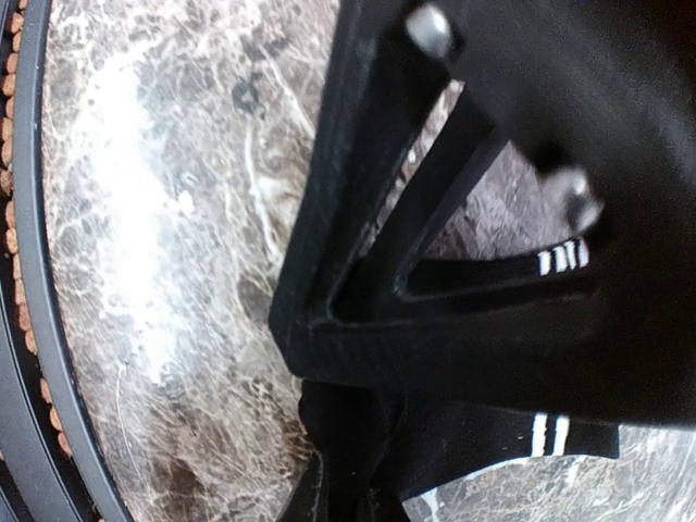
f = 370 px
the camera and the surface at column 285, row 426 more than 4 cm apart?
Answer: yes
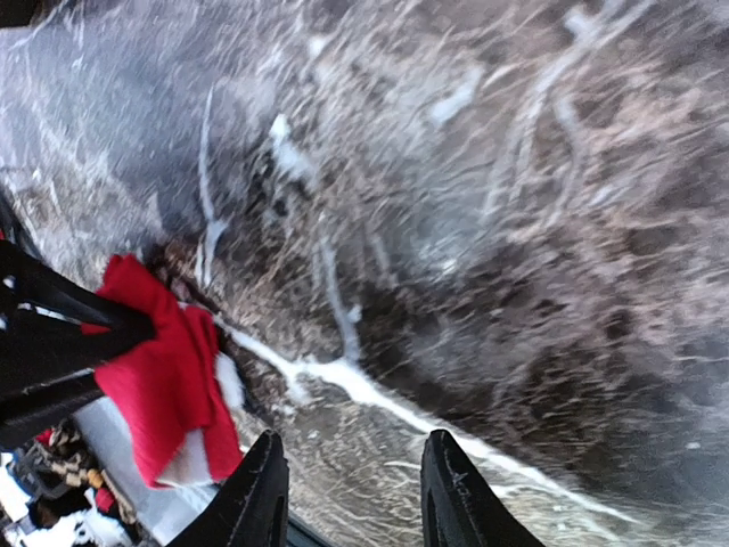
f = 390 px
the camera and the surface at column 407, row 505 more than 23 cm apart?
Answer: no
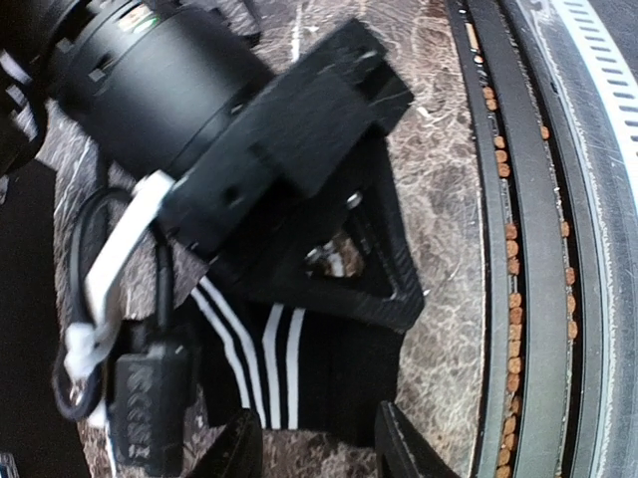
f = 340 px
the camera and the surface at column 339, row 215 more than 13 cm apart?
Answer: no
